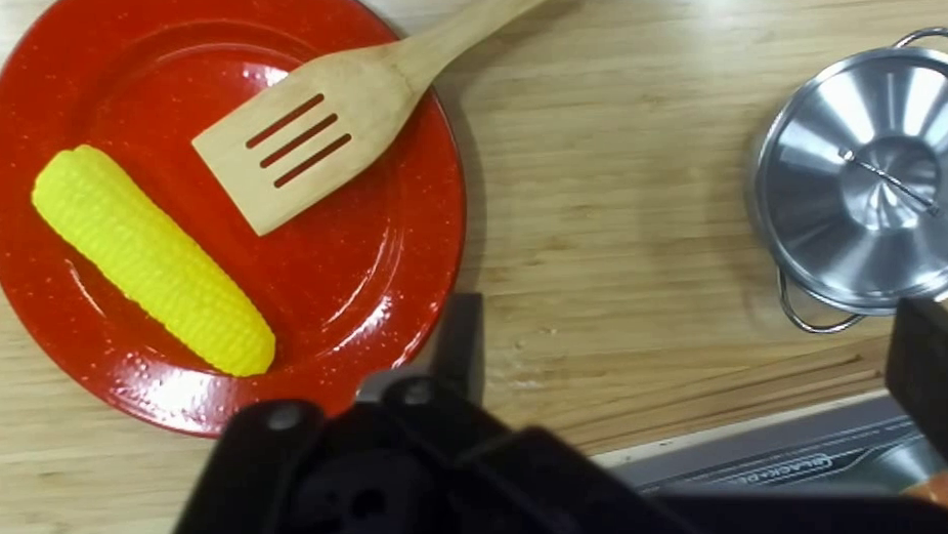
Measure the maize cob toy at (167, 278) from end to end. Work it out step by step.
Real span: about 14.5 cm
Edges: (50, 161), (261, 372)
Apparent span = sqrt((261 - 50)^2 + (372 - 161)^2) = 298 px
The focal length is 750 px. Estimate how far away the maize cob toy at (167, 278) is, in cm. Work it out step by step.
Distance from the camera = focal length * real span / apparent span = 750 * 14.5 / 298 = 36.5 cm
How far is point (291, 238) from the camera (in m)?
0.409
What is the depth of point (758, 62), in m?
0.388
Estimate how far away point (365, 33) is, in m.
0.372
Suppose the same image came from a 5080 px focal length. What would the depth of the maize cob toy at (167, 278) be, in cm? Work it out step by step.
Distance from the camera = focal length * real span / apparent span = 5080 * 14.5 / 298 = 247.2 cm
